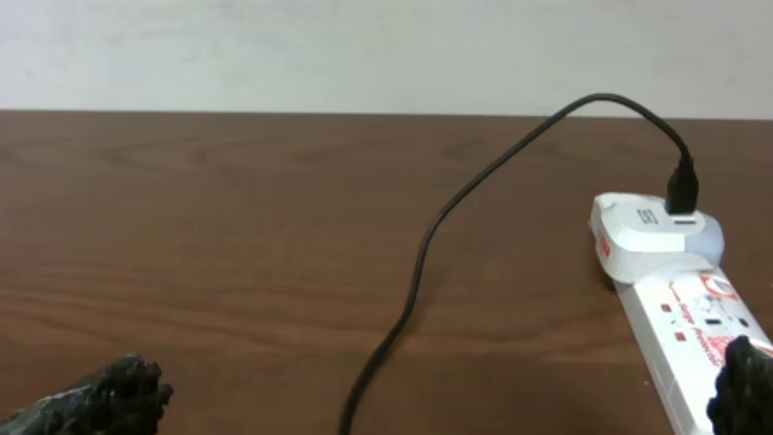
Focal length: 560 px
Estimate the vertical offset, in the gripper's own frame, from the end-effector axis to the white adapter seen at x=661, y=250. down by 0.085 metres
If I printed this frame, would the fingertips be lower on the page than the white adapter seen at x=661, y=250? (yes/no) yes
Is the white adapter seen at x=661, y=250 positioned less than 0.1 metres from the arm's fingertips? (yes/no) no
